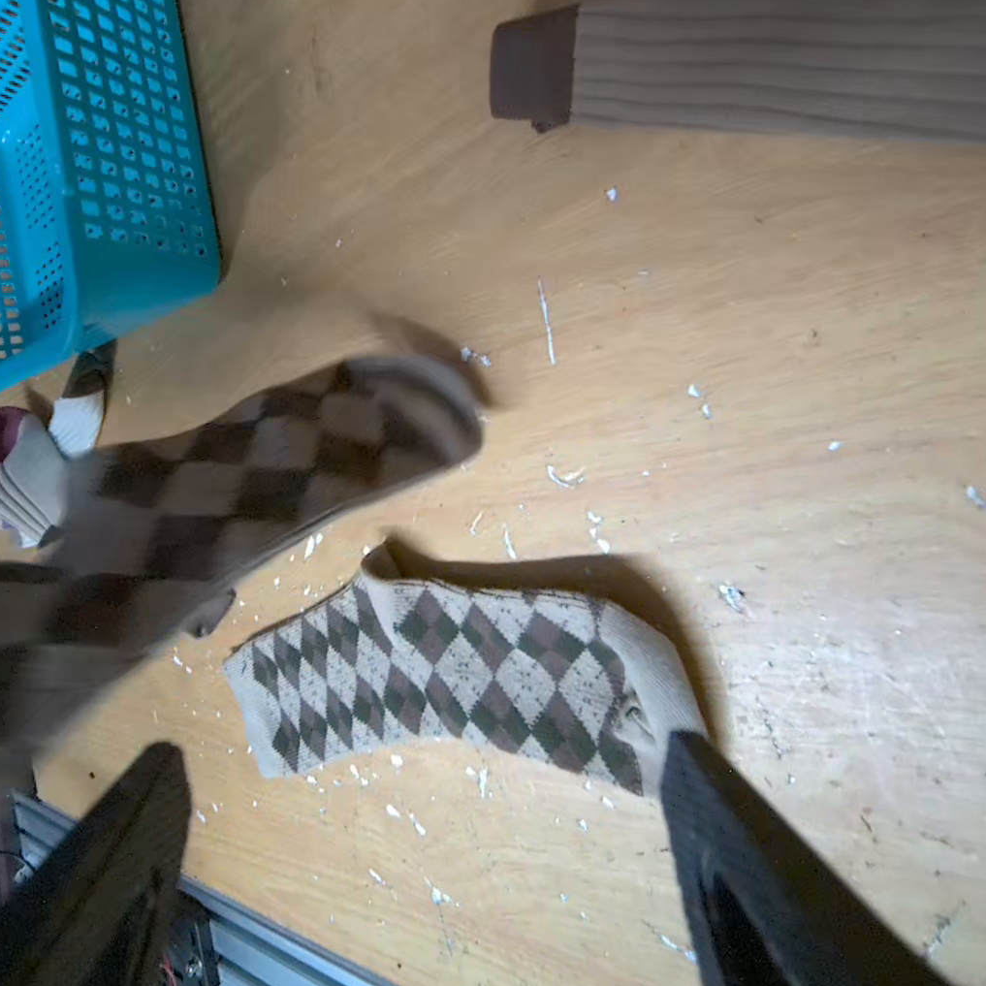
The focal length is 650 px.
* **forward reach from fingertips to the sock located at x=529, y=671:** 14 cm
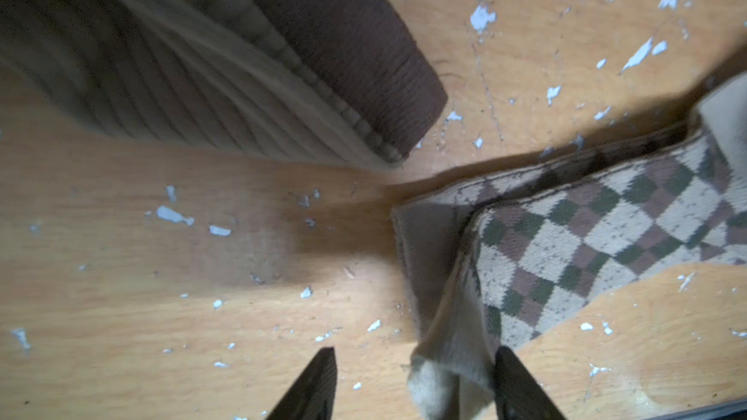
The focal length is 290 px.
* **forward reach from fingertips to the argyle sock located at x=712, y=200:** 7 cm
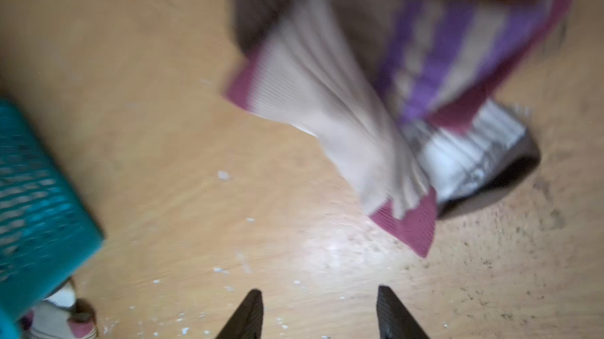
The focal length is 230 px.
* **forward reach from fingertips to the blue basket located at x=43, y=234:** 13 cm
